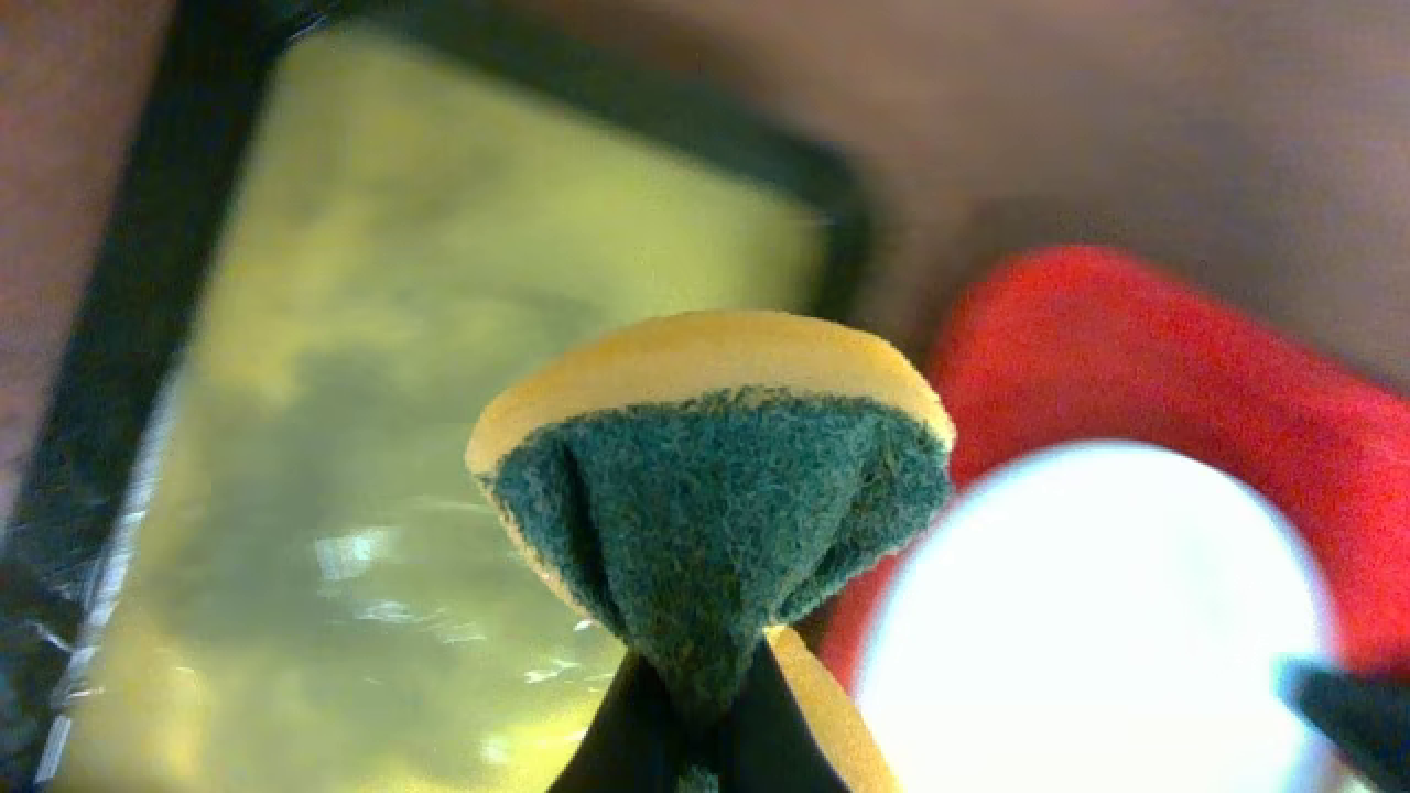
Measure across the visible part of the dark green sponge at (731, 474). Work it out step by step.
True size ~ 3.4 cm
Edge pixels: (586, 609), (816, 397)
Size in pixels = sqrt((816 - 586)**2 + (609 - 397)**2) = 313 px
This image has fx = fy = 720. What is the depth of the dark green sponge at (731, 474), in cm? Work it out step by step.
Distance from the camera = focal length * true size / size in pixels = 720 * 3.4 / 313 = 7.8 cm
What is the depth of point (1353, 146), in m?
0.283
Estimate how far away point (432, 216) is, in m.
0.216
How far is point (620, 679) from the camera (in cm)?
7.4
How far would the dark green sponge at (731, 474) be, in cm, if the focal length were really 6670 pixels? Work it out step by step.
Distance from the camera = focal length * true size / size in pixels = 6670 * 3.4 / 313 = 72.5 cm
